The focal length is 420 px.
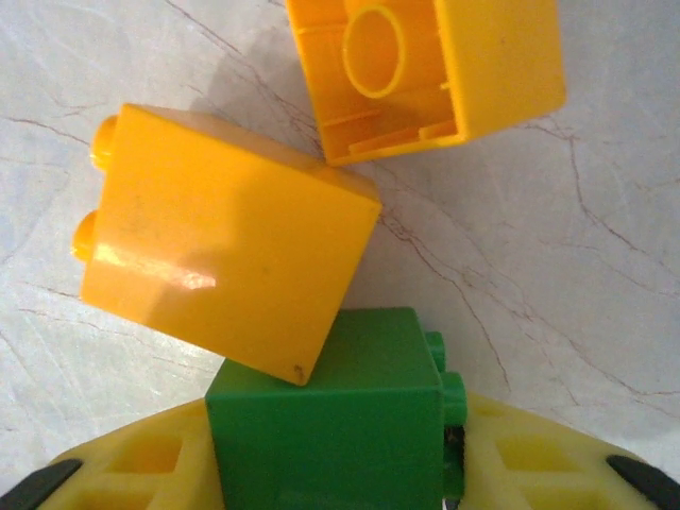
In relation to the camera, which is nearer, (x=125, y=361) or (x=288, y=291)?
(x=288, y=291)

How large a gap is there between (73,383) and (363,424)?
83 millimetres

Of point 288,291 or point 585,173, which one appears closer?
point 288,291

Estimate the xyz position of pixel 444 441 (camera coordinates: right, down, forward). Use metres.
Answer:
(0.018, 0.030, 0.067)

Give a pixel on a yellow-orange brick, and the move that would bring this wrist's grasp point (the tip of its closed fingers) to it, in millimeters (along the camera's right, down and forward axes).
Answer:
(228, 239), offset (-17, -38, -30)

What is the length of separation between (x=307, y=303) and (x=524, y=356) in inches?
2.36

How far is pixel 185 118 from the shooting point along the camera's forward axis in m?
0.068

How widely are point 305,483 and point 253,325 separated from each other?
0.097ft

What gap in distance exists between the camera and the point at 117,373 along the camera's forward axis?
105mm

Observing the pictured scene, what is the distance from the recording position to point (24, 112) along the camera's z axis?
0.088 m

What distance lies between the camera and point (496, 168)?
8.5 centimetres

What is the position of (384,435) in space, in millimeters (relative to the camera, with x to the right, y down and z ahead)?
(8, 29, 68)

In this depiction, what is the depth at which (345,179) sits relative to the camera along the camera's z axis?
7.2 cm

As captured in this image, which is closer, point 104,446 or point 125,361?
point 104,446

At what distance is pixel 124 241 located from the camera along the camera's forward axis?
0.063m

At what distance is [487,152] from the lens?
84 millimetres

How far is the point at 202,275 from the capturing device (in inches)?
2.52

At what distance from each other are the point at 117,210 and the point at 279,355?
0.109 ft
